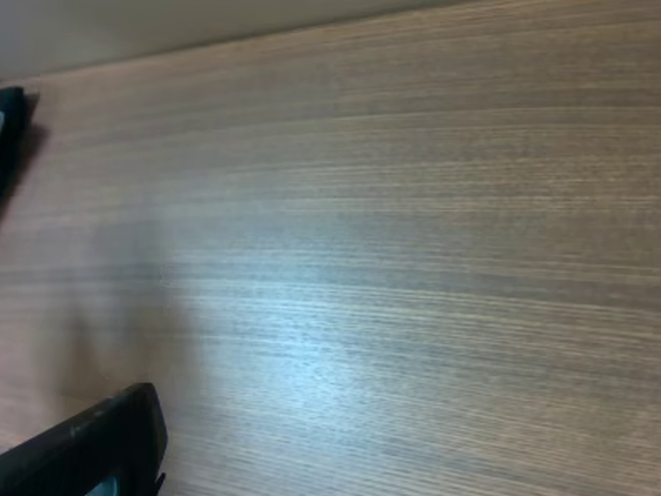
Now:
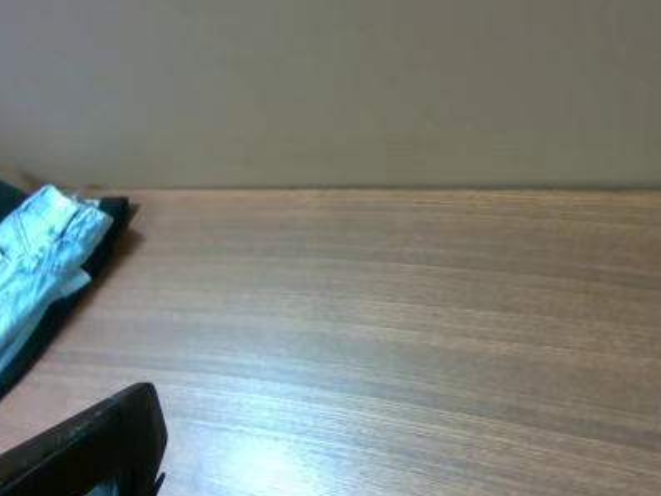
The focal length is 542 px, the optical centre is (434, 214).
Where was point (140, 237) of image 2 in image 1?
[45, 131]
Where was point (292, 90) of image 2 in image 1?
out of view
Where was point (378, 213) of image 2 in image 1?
[307, 59]
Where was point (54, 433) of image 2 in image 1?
on the gripper
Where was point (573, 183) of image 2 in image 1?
out of view
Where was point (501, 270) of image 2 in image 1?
[461, 108]
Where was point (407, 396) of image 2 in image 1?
[359, 278]
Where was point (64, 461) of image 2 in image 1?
on the gripper
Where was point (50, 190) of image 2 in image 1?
out of view
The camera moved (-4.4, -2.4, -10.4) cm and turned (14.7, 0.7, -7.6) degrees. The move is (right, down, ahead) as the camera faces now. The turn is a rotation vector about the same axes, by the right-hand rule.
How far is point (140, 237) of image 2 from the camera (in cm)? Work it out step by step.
Match in image 1: (45, 131)
Lens distortion: small
With the camera's turn undone = (45, 131) rotated by (-14.7, -0.7, 7.6) degrees = (47, 220)
Parallax in x = 47 - 140 = -93 px
Pixels from centre = 47 - 434 = -387 px
Depth = (focal length × move right - pixels from centre × move ahead) / parallax = (542 × (-4.4) - (-387) × (-10.4)) / (-93) = (-2384.8 - 4024.8) / (-93) = -6409.6 / (-93) = 68.9 cm
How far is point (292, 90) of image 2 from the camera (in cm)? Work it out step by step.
Match in image 1: out of view, so can't triangulate
Estimated depth ≈ 50.6 cm
